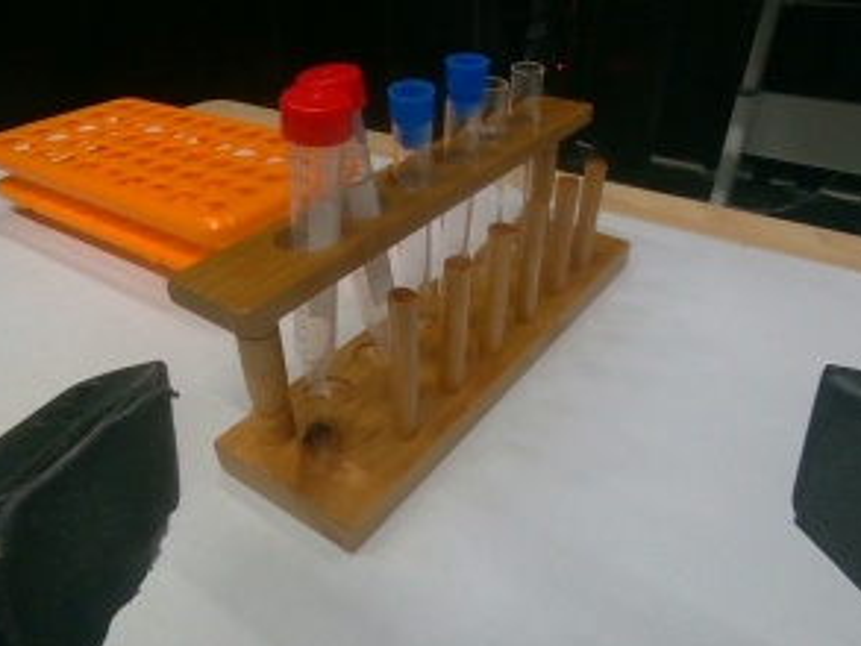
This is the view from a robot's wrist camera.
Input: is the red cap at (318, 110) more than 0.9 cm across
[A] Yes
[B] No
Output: A
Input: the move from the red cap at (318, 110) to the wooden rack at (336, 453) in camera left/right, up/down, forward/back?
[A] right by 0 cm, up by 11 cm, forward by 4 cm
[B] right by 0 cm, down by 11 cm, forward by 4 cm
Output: B
